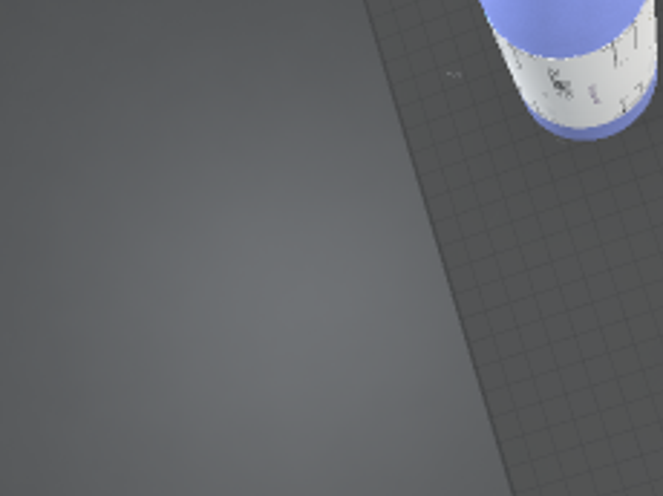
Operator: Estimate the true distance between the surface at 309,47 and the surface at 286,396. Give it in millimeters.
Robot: ~401 millimeters
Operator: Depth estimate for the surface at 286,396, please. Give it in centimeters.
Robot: Somewhere near 119.0 centimeters.
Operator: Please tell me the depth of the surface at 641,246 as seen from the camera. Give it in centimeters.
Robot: The depth is 36.4 centimeters.
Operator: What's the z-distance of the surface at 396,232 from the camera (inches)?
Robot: Estimated at 46.7 inches.
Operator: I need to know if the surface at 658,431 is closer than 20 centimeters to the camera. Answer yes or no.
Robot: No
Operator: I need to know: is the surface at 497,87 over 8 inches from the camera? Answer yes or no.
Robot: Yes
